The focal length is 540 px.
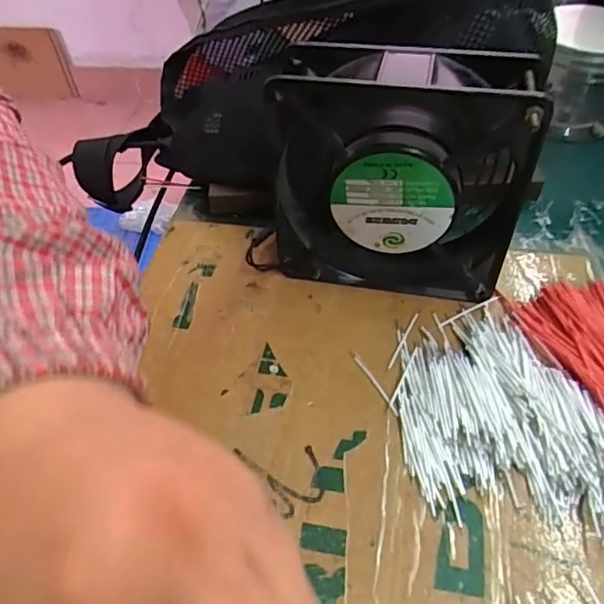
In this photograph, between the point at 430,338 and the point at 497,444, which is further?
the point at 430,338

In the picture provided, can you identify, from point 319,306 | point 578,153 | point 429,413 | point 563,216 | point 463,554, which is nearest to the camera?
point 463,554

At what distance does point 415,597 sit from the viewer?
8.08 inches

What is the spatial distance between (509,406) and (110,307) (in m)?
0.179

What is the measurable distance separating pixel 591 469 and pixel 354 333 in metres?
0.125

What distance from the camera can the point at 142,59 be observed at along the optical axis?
194.5 centimetres

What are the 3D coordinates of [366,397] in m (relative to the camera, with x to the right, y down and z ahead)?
(0.031, 0.046, 0.263)

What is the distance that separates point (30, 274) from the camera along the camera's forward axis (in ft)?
0.667

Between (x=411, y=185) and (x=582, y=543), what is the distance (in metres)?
0.166

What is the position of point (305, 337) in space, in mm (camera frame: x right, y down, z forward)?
(2, 19, 291)

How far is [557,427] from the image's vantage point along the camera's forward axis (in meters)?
0.237

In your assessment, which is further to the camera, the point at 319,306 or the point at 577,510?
the point at 319,306

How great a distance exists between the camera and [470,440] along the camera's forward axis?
0.782 feet

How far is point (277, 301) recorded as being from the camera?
311 millimetres

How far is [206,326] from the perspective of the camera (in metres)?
0.301

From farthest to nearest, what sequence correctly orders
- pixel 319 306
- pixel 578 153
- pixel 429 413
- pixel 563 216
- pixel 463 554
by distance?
pixel 578 153
pixel 563 216
pixel 319 306
pixel 429 413
pixel 463 554

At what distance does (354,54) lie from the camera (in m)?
0.250

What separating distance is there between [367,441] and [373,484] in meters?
0.021

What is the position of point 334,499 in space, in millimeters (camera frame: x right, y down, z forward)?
(14, 85, 231)

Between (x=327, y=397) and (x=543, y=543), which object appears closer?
(x=543, y=543)

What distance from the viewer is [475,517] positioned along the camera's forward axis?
0.223 meters

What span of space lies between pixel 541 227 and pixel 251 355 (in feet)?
0.676

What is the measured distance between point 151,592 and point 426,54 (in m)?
0.232
